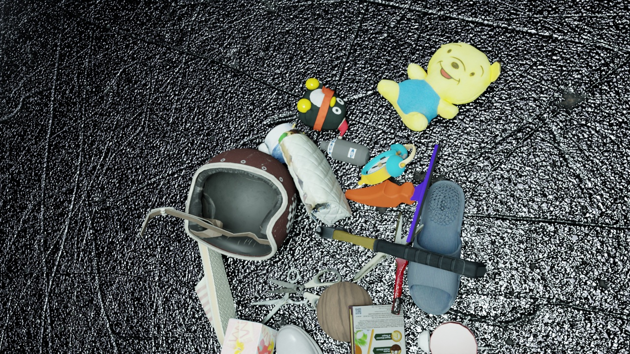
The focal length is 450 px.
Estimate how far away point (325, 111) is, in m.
0.95
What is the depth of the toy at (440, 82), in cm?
92.8
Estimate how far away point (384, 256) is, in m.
0.88
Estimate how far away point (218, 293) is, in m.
0.97
